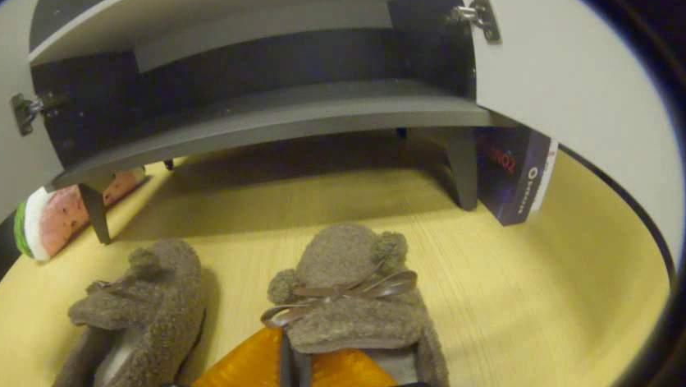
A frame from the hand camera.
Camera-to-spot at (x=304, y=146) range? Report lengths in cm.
About 46.5 centimetres.
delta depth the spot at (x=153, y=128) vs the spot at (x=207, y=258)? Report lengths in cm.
About 3.7 centimetres.
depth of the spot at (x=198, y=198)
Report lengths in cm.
About 33.2 centimetres.
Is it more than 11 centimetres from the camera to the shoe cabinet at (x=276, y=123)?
Yes.
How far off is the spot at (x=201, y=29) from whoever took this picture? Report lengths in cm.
About 33.6 centimetres.
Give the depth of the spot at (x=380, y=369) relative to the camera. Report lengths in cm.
About 8.6 centimetres.
